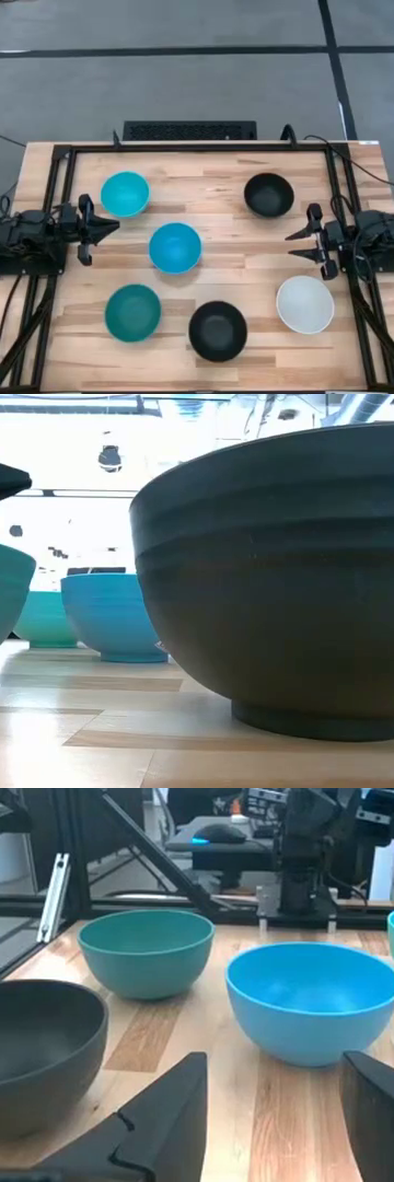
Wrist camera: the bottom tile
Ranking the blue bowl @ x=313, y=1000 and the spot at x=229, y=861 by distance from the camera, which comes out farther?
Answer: the spot at x=229, y=861
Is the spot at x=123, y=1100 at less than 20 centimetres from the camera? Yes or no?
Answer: no
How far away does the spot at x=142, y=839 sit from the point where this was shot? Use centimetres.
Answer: 72.6 centimetres
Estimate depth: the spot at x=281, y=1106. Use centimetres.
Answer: 36.0 centimetres
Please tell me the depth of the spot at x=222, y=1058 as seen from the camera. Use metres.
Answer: 0.420 metres
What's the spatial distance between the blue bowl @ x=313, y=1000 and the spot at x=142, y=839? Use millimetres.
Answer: 403 millimetres
